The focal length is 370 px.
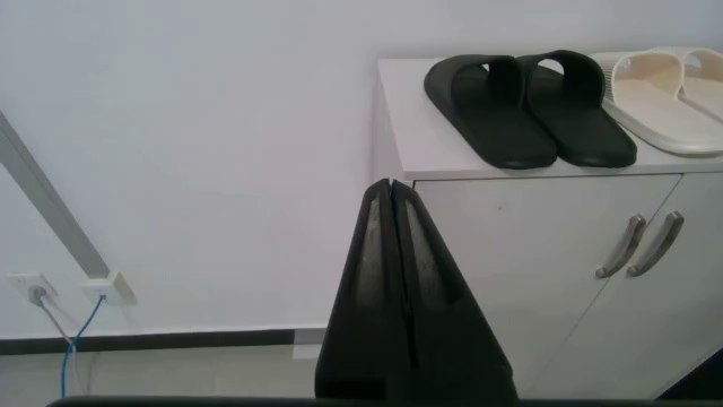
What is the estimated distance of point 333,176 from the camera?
69.1 cm

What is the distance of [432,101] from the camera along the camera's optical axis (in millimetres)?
429

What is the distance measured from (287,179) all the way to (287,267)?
0.245 metres

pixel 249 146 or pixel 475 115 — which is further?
pixel 249 146

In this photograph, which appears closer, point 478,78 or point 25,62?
point 478,78

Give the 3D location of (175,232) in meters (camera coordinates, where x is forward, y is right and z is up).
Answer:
(0.753, -0.373, -0.046)

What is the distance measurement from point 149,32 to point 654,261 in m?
0.720

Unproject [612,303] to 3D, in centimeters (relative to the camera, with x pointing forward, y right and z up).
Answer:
(50.1, 35.3, -12.9)

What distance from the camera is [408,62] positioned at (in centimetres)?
54.2

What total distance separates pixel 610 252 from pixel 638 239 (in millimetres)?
36

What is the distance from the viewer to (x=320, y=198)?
72.2cm

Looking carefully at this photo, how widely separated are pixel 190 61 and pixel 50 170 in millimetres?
343

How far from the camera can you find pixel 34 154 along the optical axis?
2.041ft

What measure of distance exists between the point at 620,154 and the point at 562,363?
1.451ft

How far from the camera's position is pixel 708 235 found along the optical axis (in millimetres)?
427

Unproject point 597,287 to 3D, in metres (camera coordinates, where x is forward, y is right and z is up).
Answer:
(0.472, 0.312, -0.101)

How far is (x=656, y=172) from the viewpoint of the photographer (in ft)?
1.157

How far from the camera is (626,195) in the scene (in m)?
0.367

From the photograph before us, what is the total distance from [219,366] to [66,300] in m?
0.401

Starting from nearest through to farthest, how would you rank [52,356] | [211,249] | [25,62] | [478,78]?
1. [478,78]
2. [25,62]
3. [211,249]
4. [52,356]

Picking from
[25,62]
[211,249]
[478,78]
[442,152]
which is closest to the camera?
[442,152]

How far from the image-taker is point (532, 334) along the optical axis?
1.785ft

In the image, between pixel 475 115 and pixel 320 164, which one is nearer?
pixel 475 115
